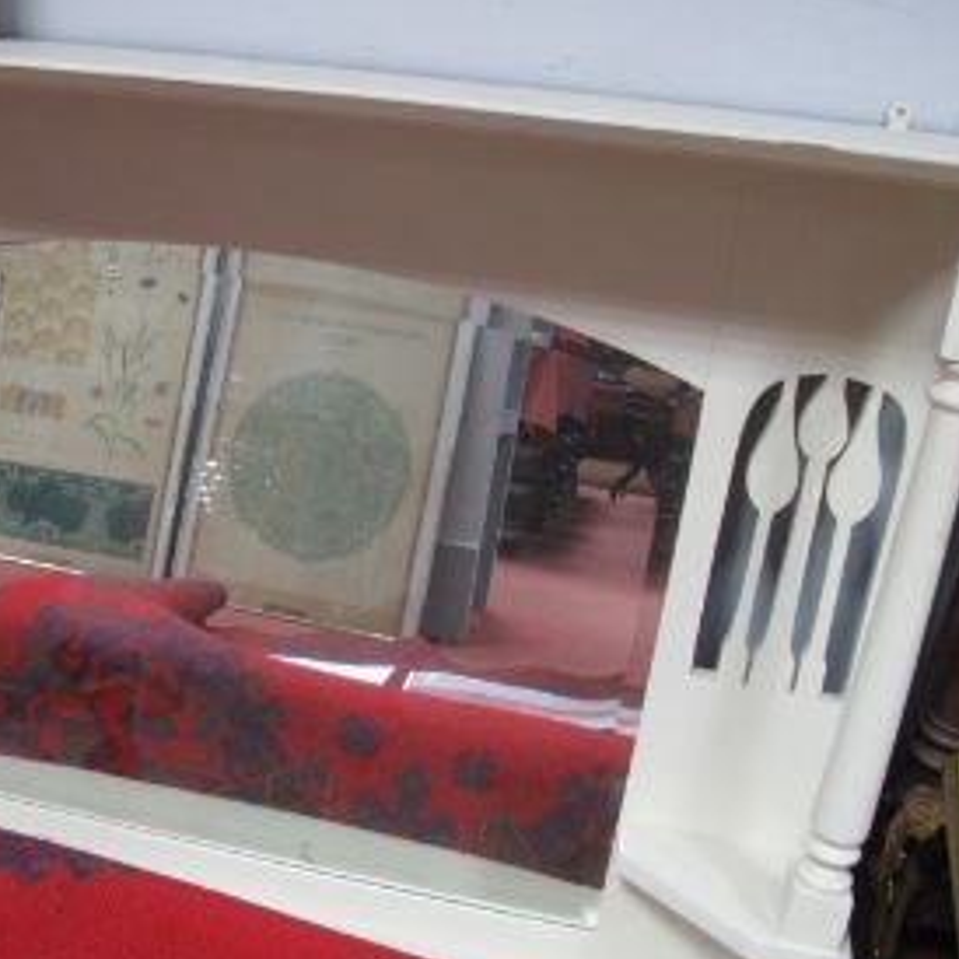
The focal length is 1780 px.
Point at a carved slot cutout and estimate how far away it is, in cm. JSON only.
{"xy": [803, 533], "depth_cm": 149.1}
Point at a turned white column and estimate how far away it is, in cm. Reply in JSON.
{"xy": [915, 558], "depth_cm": 136.5}
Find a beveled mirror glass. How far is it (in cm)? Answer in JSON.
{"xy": [267, 558], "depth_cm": 167.0}
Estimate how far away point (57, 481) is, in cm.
169.5
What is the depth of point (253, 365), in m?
1.61
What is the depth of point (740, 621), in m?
1.53
